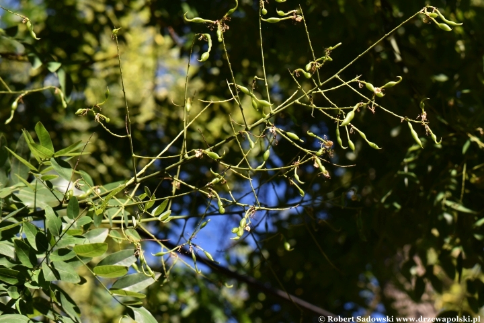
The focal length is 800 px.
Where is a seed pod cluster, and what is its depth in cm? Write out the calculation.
Pixel: (254, 98)
Opposite edges: (236, 85), (269, 105)
Size in the image = √((269 − 236)² + (105 − 85)²) = 39 px
Physical size ≈ 4.0 cm
Depth = focal length × physical size / size in the image = 800 × 4.0 / 39 = 82.1 cm
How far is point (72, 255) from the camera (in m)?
0.89
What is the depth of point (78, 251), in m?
0.91
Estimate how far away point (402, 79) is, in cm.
124.9
